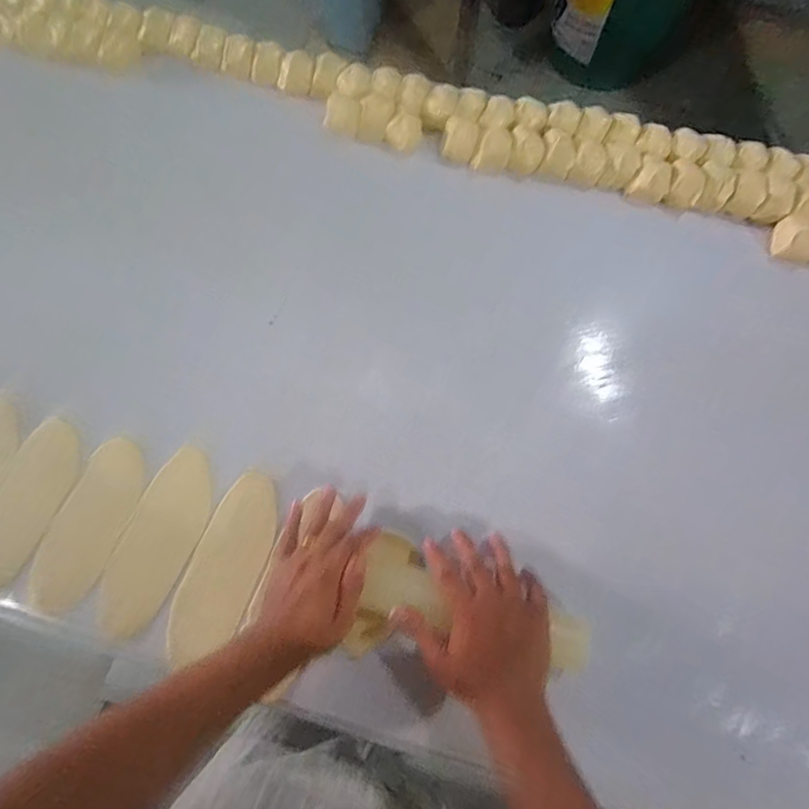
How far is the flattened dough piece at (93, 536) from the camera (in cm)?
53.6
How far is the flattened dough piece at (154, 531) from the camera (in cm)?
53.3
